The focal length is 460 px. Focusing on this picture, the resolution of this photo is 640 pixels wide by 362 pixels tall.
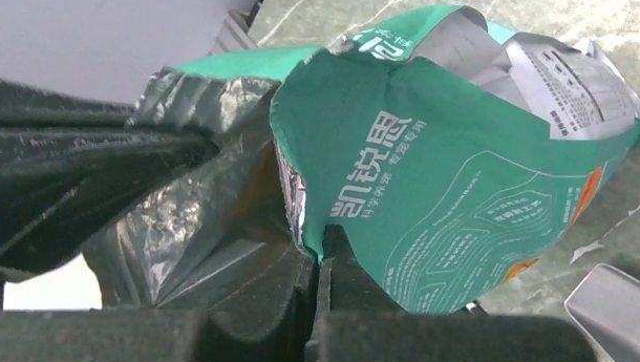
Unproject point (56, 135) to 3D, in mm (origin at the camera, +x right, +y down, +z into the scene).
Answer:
(-78, -13, 137)

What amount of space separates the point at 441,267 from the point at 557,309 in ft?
0.938

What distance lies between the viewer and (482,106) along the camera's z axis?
162 mm

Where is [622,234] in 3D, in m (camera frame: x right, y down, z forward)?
(0.260, 0.046, 0.378)

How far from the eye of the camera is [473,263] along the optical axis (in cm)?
22.0

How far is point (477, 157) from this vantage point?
6.95 inches

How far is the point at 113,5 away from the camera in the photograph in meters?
0.582

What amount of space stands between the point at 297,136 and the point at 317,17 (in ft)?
1.611

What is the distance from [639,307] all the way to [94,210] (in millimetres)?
419

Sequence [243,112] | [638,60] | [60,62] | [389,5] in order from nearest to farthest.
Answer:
[243,112], [638,60], [389,5], [60,62]

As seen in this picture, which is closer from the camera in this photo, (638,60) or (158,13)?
(638,60)

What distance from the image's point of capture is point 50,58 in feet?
1.938

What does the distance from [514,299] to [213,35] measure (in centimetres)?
55.4

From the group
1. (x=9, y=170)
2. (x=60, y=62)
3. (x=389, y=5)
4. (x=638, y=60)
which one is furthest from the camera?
(x=60, y=62)

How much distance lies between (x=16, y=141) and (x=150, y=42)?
0.574 m

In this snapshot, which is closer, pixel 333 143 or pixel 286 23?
pixel 333 143

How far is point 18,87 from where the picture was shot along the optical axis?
14.1 centimetres

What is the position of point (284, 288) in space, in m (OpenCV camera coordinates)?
(-0.007, 0.021, 0.089)

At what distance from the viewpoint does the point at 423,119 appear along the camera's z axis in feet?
0.498

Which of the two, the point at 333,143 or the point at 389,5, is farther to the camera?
the point at 389,5

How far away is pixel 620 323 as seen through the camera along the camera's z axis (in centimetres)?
38.2

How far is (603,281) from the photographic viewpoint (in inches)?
15.13
